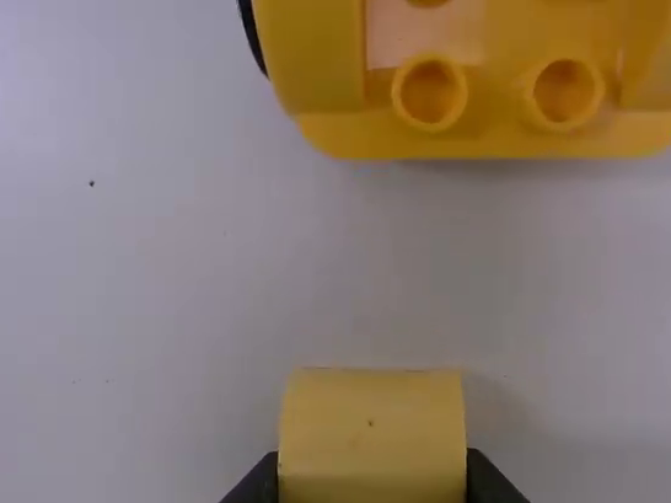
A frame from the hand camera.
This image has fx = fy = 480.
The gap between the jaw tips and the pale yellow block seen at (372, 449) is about 18 mm.
